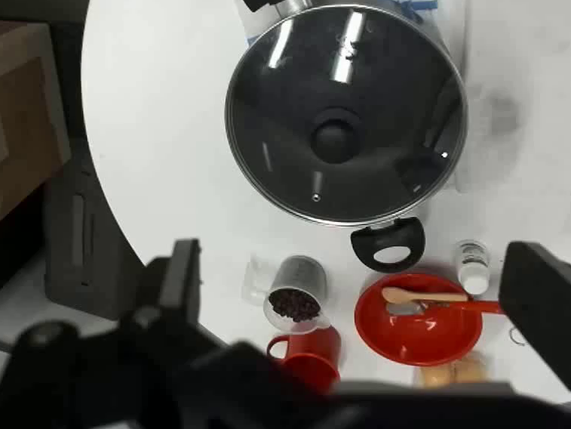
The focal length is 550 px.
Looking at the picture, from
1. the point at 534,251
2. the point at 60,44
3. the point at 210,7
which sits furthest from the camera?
the point at 60,44

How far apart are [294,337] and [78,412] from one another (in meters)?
0.791

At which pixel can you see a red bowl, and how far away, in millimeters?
(418, 334), 831 millimeters

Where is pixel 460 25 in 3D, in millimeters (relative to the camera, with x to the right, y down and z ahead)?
(188, -205, 608)

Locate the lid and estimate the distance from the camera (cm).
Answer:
(342, 105), 56.1 cm

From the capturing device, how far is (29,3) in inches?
39.34

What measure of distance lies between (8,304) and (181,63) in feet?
3.480

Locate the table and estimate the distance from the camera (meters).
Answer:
[161, 113], 0.737 meters

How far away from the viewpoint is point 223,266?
2.816 ft

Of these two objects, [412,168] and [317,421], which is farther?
[412,168]

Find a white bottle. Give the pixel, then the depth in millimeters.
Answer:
(473, 266), 716 millimeters

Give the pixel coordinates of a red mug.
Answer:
(312, 347)

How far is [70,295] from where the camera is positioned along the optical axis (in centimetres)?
123.0

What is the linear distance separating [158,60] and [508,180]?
462 millimetres

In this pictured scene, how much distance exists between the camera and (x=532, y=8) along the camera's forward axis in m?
0.587

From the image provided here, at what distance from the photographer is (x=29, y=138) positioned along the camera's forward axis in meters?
0.866

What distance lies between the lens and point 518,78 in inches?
24.73

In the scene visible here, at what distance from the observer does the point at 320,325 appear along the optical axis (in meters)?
0.830

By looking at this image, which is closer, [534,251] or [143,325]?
[143,325]

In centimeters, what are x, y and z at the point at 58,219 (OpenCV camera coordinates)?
(-46.9, 1.0, 111.3)

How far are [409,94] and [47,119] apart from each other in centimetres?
64.0

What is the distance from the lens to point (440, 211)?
74.0 centimetres
